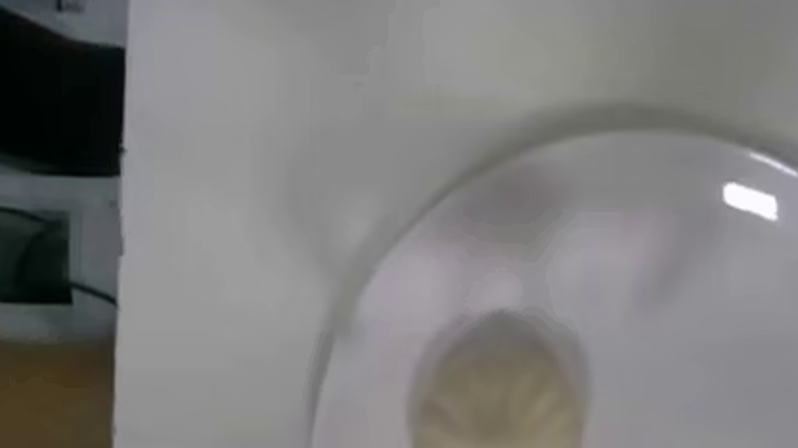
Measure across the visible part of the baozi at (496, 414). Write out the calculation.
Actual size: about 8.6 cm
Edges: (408, 414), (586, 414)
Size in the image = 586 - 408 = 178 px
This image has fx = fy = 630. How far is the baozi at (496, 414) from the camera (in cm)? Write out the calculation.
Depth = focal length * actual size / size in the image = 630 * 8.6 / 178 = 30.4 cm
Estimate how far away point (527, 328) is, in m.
0.303
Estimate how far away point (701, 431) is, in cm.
30.9
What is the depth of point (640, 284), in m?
0.306
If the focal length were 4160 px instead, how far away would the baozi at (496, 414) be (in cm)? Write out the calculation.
Depth = focal length * actual size / size in the image = 4160 * 8.6 / 178 = 201.0 cm
